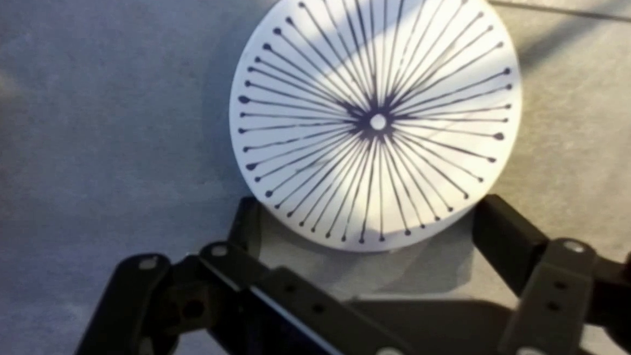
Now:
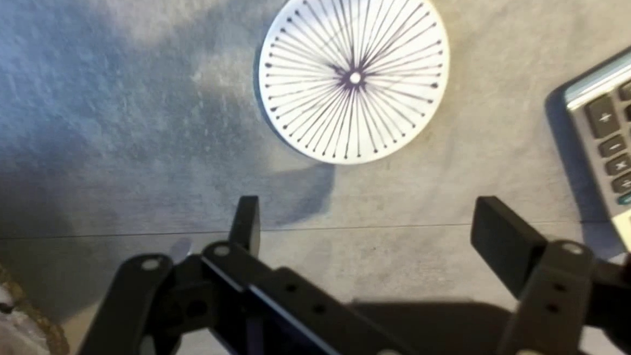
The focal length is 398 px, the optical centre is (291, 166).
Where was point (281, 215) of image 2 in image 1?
out of view
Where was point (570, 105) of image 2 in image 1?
out of view
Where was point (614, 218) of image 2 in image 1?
out of view
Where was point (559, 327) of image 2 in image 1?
on the gripper
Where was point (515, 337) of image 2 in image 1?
on the gripper
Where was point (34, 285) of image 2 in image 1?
out of view
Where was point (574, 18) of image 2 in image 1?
out of view
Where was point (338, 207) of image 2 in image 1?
out of view
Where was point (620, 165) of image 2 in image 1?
out of view
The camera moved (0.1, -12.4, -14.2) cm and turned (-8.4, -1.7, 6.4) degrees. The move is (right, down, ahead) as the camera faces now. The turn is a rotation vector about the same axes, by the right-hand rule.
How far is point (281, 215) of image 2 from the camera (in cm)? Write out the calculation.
Match in image 1: out of view, so can't triangulate
Depth ≈ 26.2 cm
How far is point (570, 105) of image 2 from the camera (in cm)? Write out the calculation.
Match in image 1: out of view, so can't triangulate
Depth ≈ 22.5 cm
